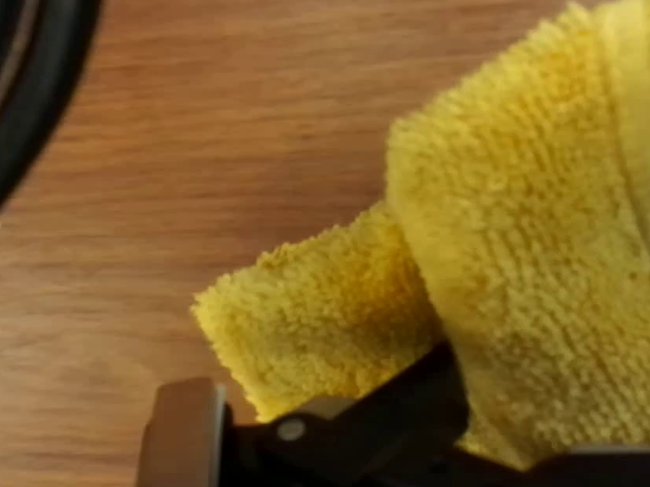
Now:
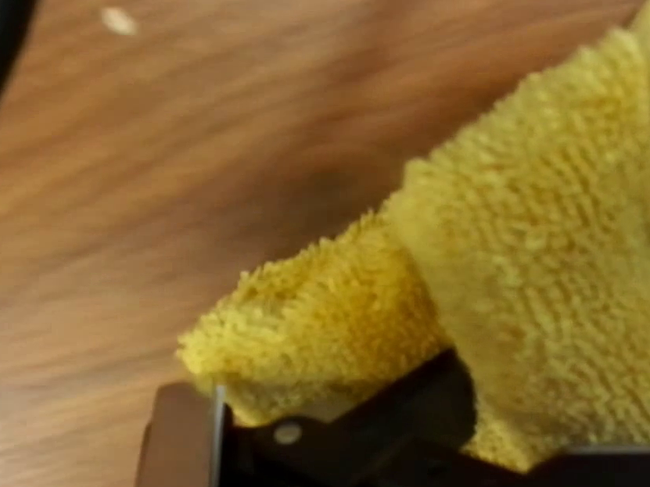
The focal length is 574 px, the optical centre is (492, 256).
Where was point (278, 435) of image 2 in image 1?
on the gripper
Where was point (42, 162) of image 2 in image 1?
out of view
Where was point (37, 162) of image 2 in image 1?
out of view
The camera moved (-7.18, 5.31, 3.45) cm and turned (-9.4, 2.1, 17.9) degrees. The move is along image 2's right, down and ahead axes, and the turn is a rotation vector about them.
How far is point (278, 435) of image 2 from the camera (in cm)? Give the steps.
Match in image 1: it moves with the camera, so can't triangulate
Estimated depth ~ 9.6 cm
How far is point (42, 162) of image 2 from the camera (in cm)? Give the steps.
Match in image 1: out of view, so can't triangulate
Estimated depth ~ 13.0 cm
